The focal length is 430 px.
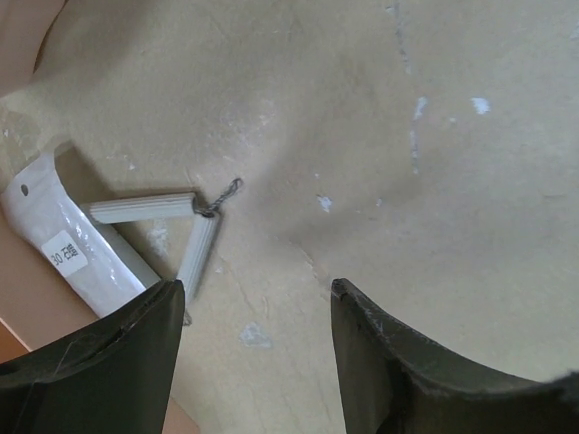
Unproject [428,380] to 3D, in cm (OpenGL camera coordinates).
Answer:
(2.1, -2.5, -6.6)

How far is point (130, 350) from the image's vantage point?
0.302 ft

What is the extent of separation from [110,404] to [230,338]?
15.0cm

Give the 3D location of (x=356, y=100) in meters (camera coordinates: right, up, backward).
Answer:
(0.026, 0.045, -0.167)

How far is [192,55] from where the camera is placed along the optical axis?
17.2cm

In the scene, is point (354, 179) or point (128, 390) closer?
point (128, 390)

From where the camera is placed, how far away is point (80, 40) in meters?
0.178

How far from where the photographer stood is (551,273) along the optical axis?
0.181m

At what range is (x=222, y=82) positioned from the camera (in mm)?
174

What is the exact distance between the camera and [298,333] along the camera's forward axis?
0.718 feet

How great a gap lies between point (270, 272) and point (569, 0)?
0.155 m

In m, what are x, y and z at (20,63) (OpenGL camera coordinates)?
(-0.109, 0.062, -0.169)

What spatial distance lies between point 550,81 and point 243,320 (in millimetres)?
169

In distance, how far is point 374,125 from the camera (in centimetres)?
17.0

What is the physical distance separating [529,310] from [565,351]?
28 mm

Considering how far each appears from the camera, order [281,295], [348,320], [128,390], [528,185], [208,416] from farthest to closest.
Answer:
[208,416]
[281,295]
[528,185]
[348,320]
[128,390]

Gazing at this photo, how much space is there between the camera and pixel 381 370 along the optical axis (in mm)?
79

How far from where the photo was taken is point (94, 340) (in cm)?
8.8

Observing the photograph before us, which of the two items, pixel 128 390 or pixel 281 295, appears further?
pixel 281 295

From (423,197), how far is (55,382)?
0.150 metres

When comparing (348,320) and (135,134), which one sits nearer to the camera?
(348,320)

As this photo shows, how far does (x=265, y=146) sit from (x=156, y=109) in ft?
0.165

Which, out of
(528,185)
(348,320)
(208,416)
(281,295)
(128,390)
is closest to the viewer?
(128,390)
